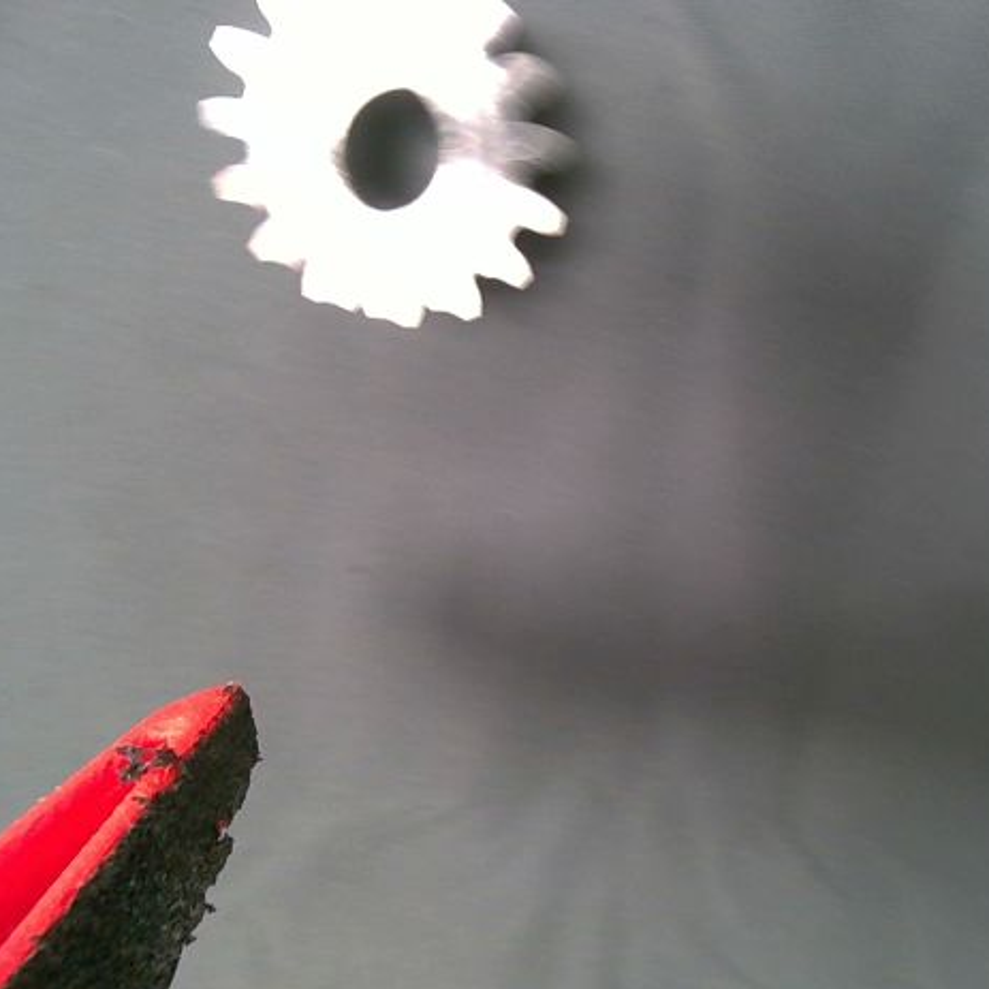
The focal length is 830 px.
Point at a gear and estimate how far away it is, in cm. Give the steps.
Pixel: (406, 261)
Edges: (242, 163), (558, 163)
Size in pixels = 558 − 242 = 316 px
Physical size ≈ 4.4 cm
Distance = focal length × physical size / size in pixels = 830 × 4.4 / 316 = 11.6 cm
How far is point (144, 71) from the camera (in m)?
0.116
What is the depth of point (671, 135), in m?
0.120
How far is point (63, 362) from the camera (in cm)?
13.4
